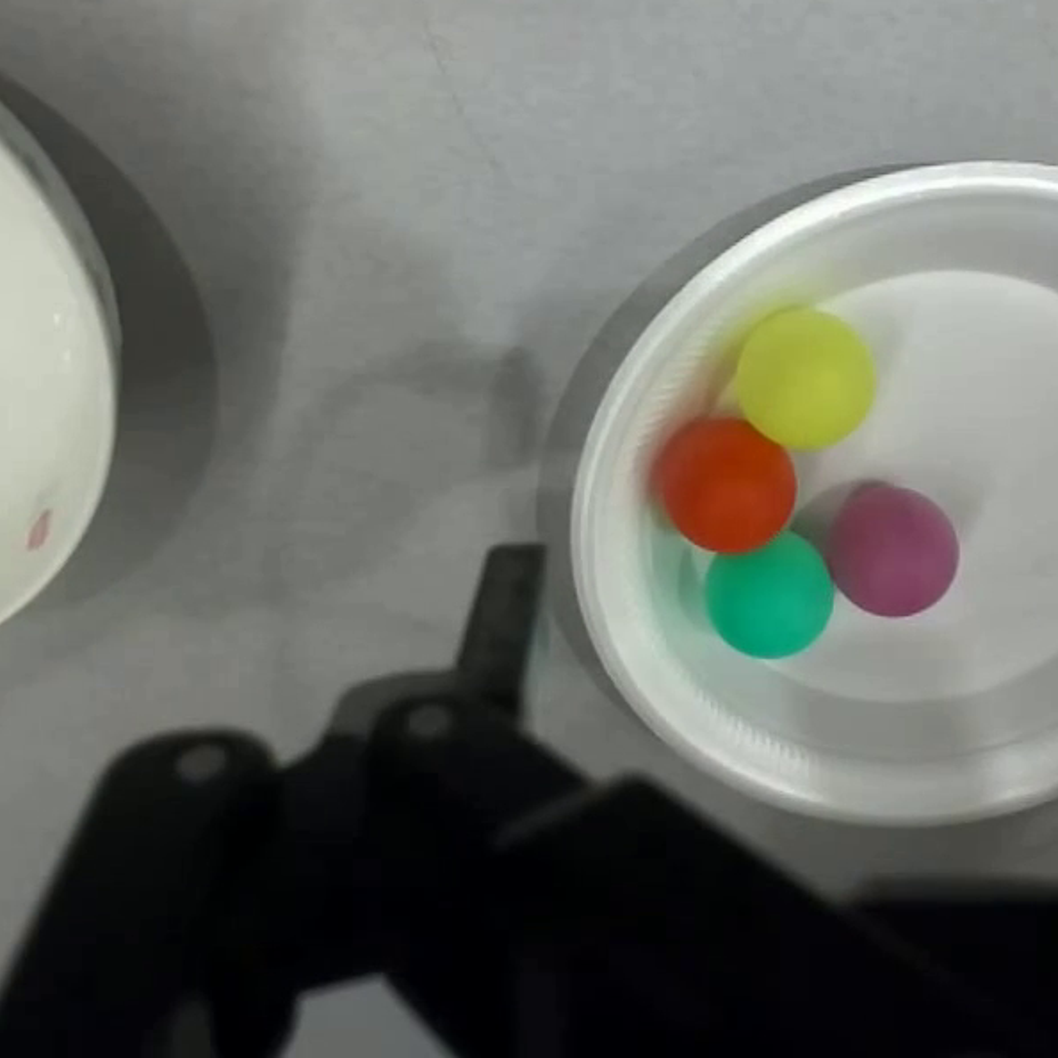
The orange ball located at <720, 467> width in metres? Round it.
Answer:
0.04
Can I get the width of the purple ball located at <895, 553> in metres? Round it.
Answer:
0.04
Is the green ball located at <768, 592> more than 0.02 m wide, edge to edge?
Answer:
Yes.
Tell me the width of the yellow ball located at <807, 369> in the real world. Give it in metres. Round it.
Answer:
0.04
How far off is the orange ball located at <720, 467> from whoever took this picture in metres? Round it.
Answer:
0.37
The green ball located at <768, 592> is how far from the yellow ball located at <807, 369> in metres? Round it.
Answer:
0.07
